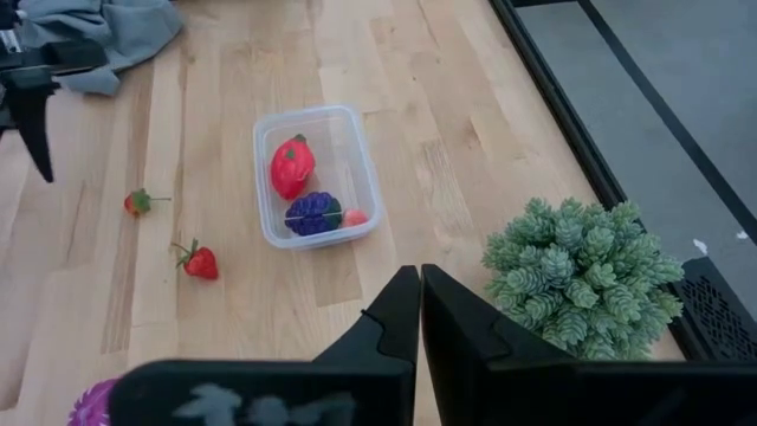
[request] Using camera axes x right, y down, z forward, what displacement in inches would take the gripper's fingertips to the pink ball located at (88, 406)?
[reply] -9.8, 5.5, 8.0
